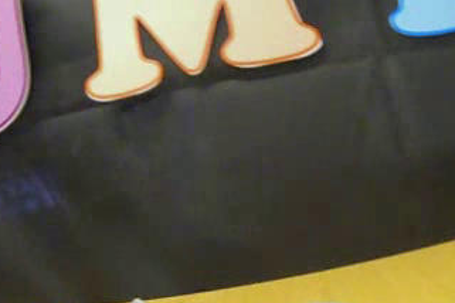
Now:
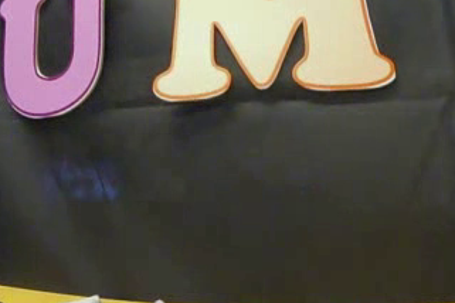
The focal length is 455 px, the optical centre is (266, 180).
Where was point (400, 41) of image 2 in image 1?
[321, 8]
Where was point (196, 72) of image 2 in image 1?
[126, 68]
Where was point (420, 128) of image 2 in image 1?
[353, 89]
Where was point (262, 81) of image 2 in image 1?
[193, 66]
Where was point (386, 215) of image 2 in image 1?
[335, 179]
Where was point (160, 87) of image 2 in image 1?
[93, 88]
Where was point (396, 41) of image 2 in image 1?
[317, 9]
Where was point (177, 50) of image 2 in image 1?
[103, 49]
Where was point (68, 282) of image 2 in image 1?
[41, 298]
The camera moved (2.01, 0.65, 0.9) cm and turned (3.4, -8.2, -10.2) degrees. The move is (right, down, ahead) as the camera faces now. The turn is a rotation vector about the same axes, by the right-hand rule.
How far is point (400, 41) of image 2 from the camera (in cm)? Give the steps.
Match in image 1: (321, 8)
Lens distortion: too large to triangulate
Depth ≈ 62.9 cm
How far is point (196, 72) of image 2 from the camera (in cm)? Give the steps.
Match in image 1: (126, 68)
Lens distortion: too large to triangulate
Depth ≈ 66.8 cm
